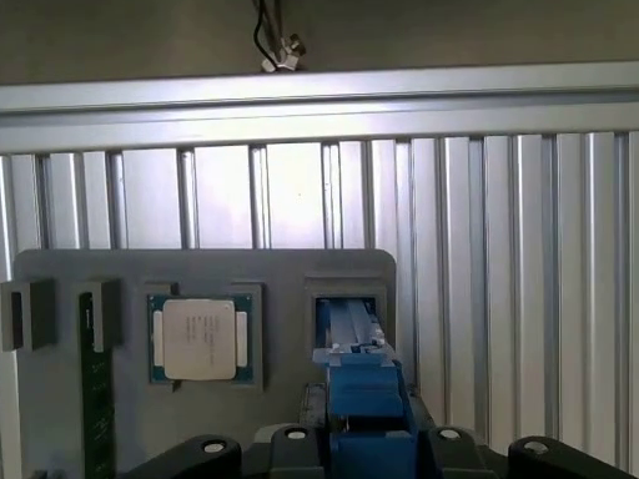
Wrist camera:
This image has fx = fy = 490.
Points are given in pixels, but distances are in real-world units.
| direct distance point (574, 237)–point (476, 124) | 83 millimeters. |
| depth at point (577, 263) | 269 millimeters. |
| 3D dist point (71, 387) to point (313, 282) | 146 millimeters. |
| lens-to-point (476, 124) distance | 267 millimeters. |
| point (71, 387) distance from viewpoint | 266 millimeters. |
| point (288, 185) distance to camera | 269 millimeters. |
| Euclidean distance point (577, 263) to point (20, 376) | 313 millimeters. |
